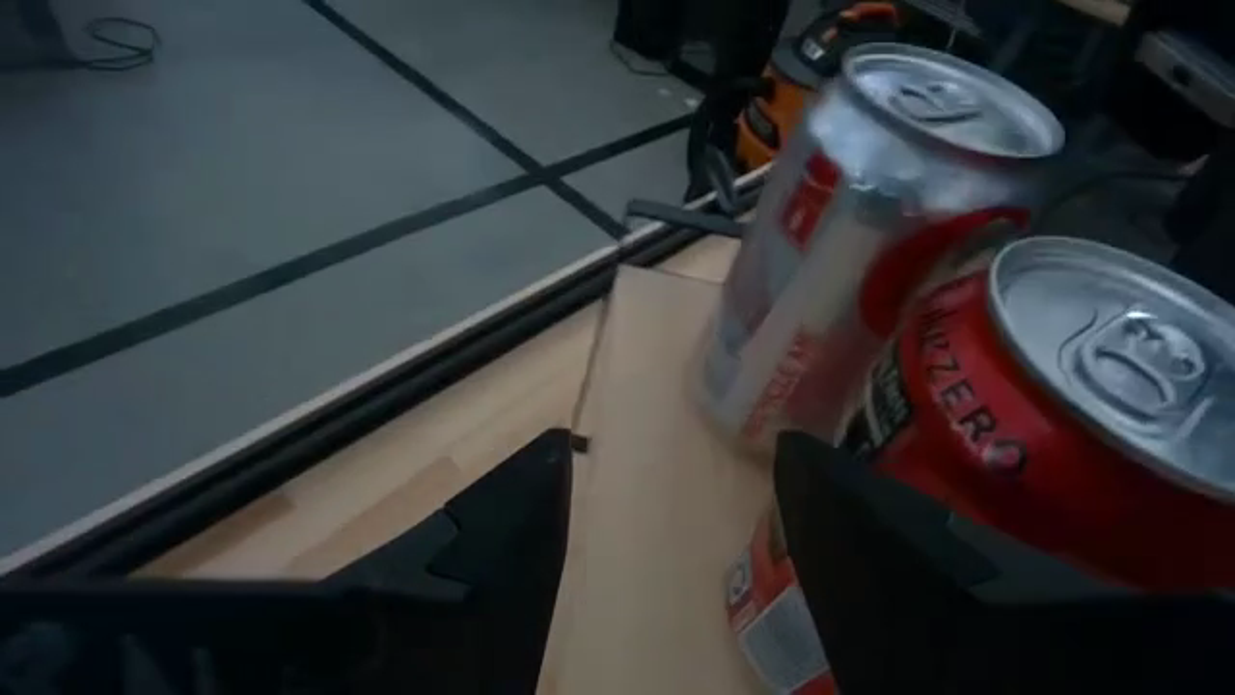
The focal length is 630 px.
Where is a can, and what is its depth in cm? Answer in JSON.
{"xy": [923, 141], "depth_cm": 13.6}
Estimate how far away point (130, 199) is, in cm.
158.9
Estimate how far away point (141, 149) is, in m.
1.72
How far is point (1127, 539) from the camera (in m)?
0.08
